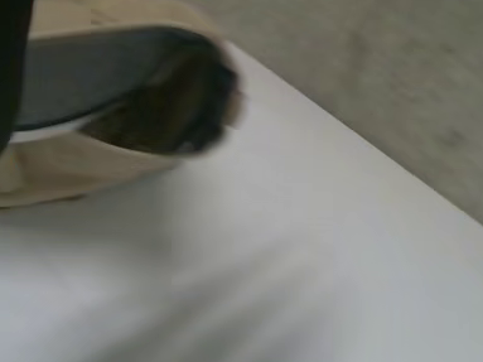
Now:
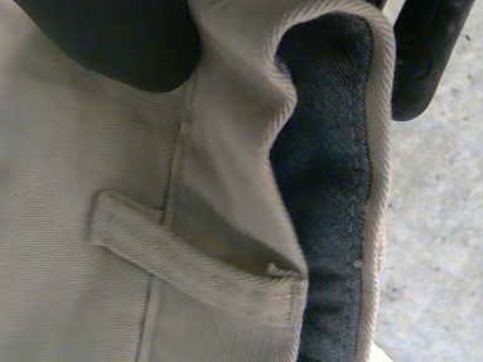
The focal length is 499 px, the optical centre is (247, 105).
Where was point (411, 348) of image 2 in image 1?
[479, 194]
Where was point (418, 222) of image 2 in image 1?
[478, 61]
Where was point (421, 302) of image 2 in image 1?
out of view
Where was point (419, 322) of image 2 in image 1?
out of view
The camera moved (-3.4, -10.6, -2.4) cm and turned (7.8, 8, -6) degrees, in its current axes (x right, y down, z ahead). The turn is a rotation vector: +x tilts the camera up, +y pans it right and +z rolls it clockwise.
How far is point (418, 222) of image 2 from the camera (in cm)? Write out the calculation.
In image 1: (478, 61)
Lens distortion: small
Without the rotation = (478, 61) rotated by (-7.8, -8, 6) degrees = (398, 149)
Parallax in y = 149 − 222 = -73 px
Pixels from centre = 149 − 105 = 44 px
Depth = (focal length × move down − pixels from centre × move ahead) ÷ parallax = (499 × (-10.6) − 44 × (-2.4)) ÷ (-73) = (-5289.4 − (-105.6)) ÷ (-73) = -5183.8 ÷ (-73) = 71.0 cm
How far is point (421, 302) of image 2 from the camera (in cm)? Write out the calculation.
In image 1: out of view, so can't triangulate
Depth ≈ 68.6 cm
